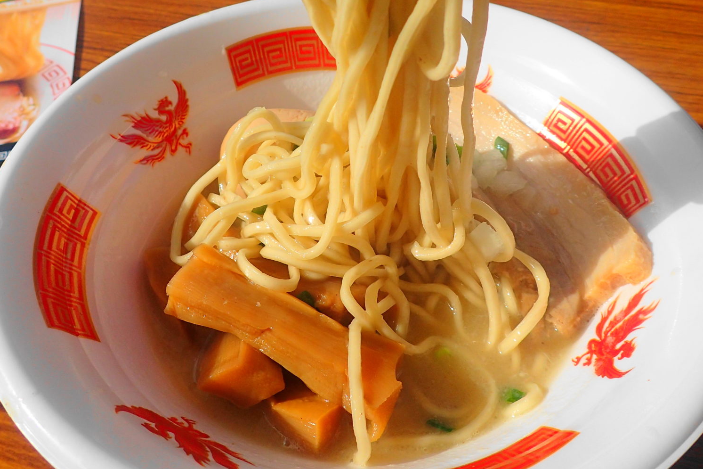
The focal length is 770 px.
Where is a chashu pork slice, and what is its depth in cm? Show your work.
Position in the image: (559, 217)
Endpoints: (461, 88), (610, 295)
Span in pixels = √((610 - 461)² + (295 - 88)²) = 255 px
True span ≈ 5.8 cm
Distance from the camera = focal length × true span / span in pixels = 770 × 5.8 / 255 = 17.5 cm
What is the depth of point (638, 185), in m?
0.165
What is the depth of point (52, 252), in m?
0.151
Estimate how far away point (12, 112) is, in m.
0.225
